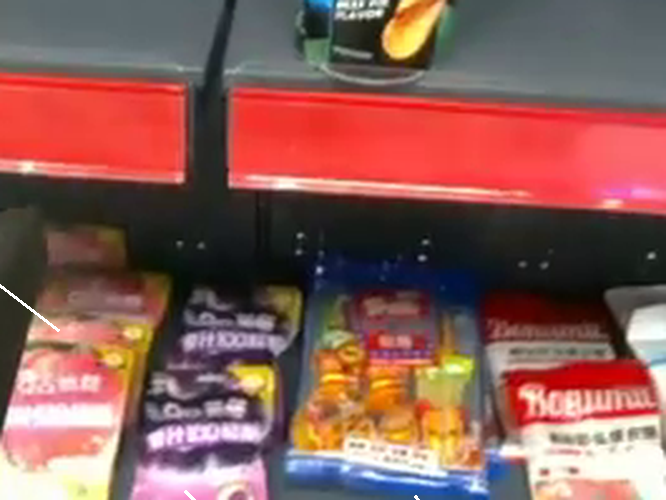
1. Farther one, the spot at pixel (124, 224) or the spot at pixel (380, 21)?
the spot at pixel (124, 224)
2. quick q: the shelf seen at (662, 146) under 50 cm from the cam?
yes
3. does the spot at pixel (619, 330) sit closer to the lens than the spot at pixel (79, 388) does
no
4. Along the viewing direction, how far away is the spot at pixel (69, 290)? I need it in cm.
76.0 cm
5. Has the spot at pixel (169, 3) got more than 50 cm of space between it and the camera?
no
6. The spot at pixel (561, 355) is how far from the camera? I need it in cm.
72.8 cm
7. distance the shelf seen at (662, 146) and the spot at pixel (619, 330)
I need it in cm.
45.8 cm
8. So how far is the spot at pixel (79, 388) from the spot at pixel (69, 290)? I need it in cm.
13.0 cm
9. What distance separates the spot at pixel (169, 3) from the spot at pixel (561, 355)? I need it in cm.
49.1 cm
